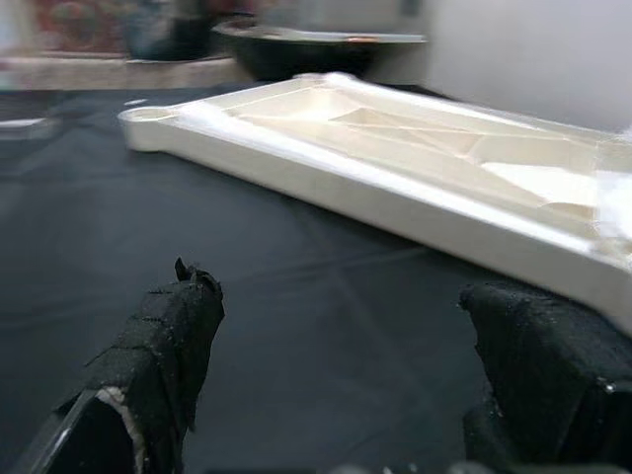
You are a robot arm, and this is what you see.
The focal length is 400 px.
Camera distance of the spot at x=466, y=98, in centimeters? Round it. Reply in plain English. The spot at x=466, y=98 appears at a camera distance of 73 cm.
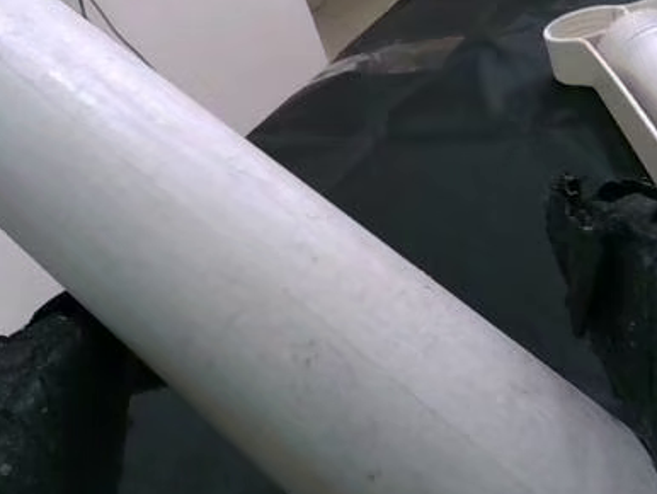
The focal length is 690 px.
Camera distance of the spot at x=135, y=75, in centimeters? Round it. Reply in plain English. The spot at x=135, y=75 appears at a camera distance of 8 cm.
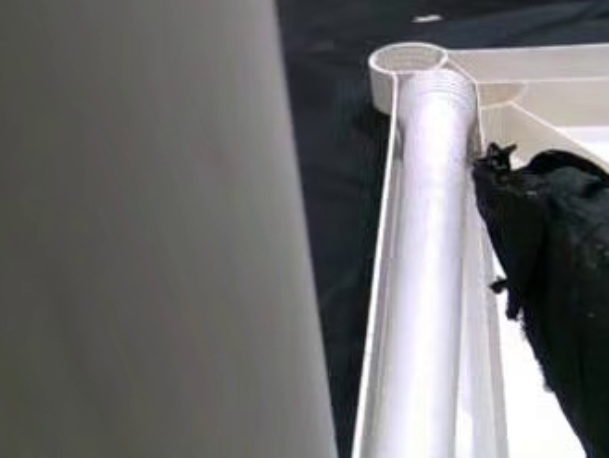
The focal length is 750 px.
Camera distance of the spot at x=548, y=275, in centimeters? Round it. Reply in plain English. The spot at x=548, y=275 appears at a camera distance of 9 cm.
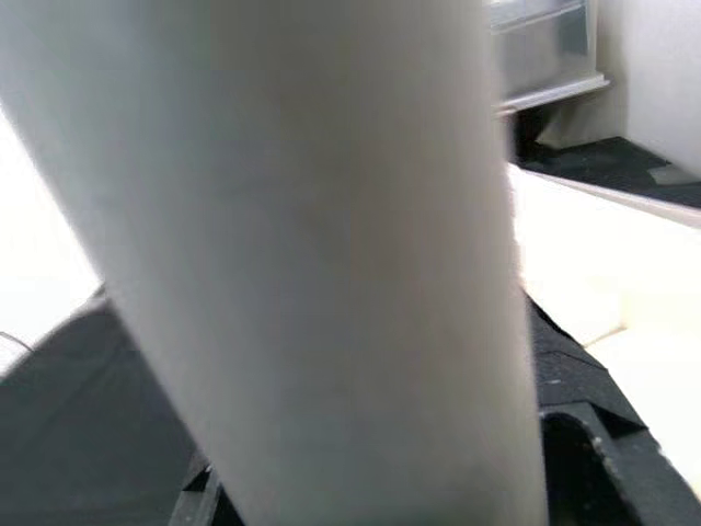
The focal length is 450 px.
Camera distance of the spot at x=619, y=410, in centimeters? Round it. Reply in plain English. The spot at x=619, y=410 appears at a camera distance of 6 cm.
